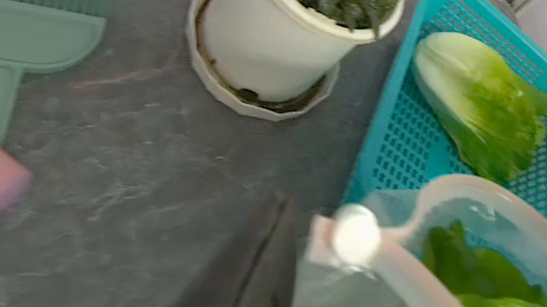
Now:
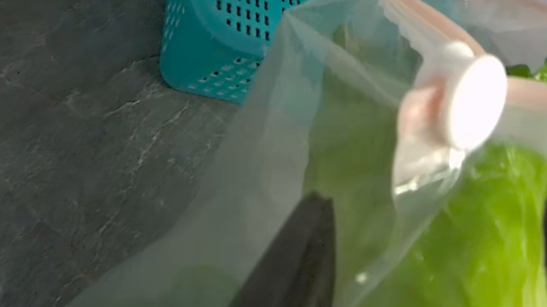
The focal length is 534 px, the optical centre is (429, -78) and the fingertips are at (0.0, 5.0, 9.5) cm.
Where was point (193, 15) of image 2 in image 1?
[360, 183]
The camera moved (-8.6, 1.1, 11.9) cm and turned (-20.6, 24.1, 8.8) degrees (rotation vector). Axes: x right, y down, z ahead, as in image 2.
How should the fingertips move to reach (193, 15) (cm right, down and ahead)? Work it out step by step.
Same point in image 1: (360, 183)
Lens distortion: small, but non-square pixels can throw off triangulation
Depth by eye ≈ 31.4 cm
Right of the camera ≈ -13.9 cm
Down from the camera ≈ 5.1 cm
Offset = (right, down, depth) - fingertips = (-13.9, 5.1, 31.4) - (0.0, 5.0, 9.5) = (-13.9, 0.1, 21.9) cm
Is that point where the fingertips would close? no
